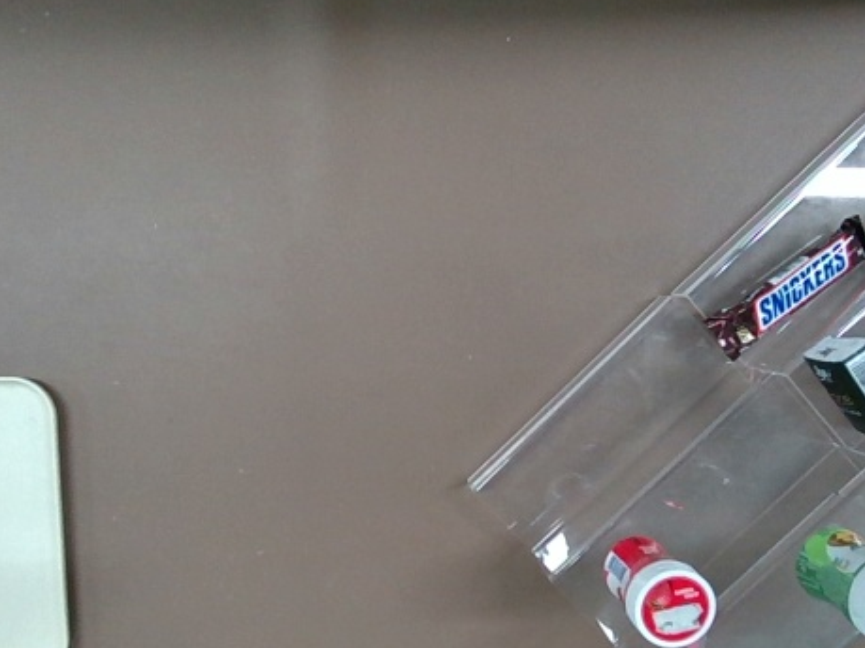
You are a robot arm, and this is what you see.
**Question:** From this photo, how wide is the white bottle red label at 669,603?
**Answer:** ~46 mm.

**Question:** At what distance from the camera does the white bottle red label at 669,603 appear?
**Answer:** ~441 mm.

